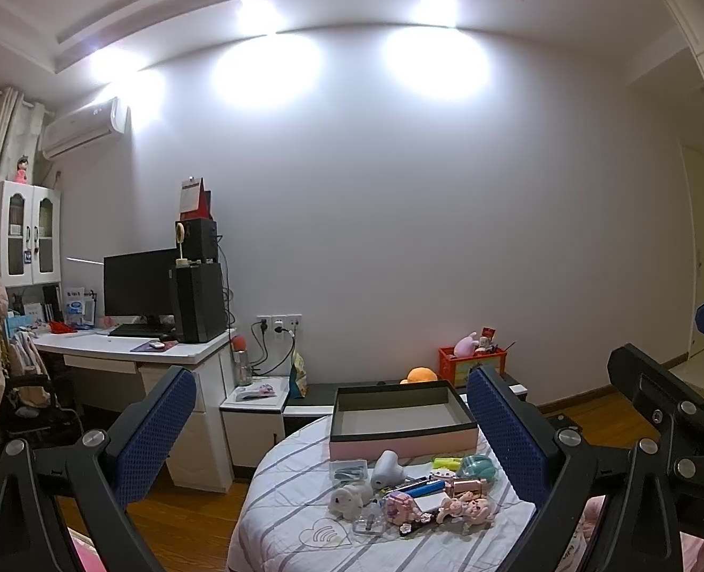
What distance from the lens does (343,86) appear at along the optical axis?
162.4 centimetres

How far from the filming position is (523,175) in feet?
5.489

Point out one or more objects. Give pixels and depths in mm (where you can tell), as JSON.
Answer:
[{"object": "red toy crate", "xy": [472, 362]}, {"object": "white desk", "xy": [135, 359], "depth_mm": 1164}, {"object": "teal shell-like case", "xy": [478, 467], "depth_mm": 430}, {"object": "round table", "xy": [315, 566]}, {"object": "low nightstand", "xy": [254, 402], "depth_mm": 1401}]

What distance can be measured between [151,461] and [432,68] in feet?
7.007

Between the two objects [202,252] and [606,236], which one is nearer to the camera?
[202,252]

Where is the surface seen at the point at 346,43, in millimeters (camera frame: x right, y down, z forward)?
(-5, -1481, 1604)

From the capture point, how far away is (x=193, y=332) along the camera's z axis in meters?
1.365

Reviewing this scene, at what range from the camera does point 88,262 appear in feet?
5.501

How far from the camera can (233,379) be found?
60.97 inches

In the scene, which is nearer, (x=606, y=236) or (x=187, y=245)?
(x=187, y=245)

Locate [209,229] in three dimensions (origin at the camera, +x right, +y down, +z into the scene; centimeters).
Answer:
(-69.8, -27.8, 148.7)

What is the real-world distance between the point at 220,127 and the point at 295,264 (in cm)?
93.0

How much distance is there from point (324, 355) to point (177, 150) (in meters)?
1.488

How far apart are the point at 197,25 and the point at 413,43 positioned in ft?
4.411

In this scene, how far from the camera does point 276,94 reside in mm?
1622

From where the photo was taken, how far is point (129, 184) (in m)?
1.648

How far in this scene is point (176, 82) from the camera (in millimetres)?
1606
